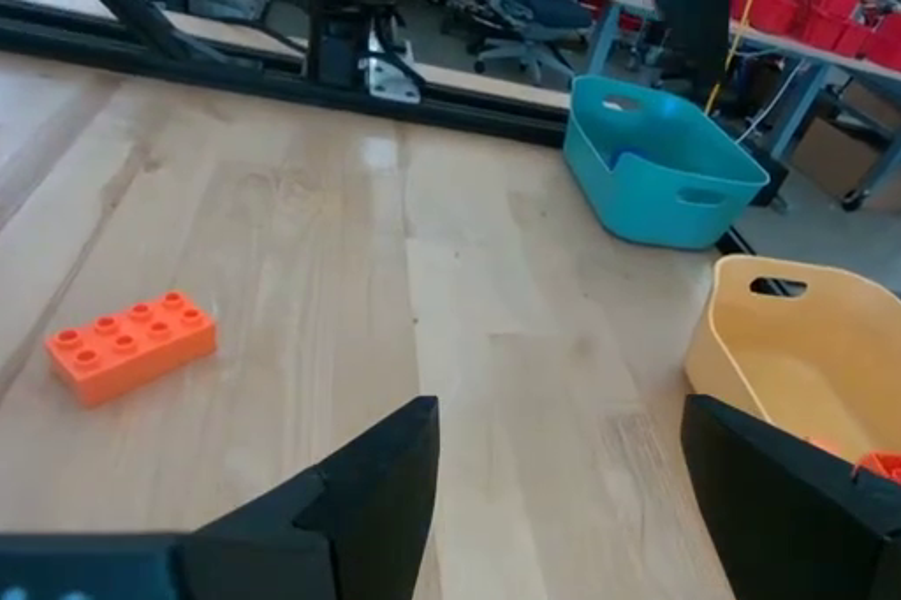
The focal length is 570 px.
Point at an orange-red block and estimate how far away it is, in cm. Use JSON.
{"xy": [113, 352], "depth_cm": 25.6}
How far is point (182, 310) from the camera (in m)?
0.283
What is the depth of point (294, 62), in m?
0.558
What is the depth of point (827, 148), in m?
3.173
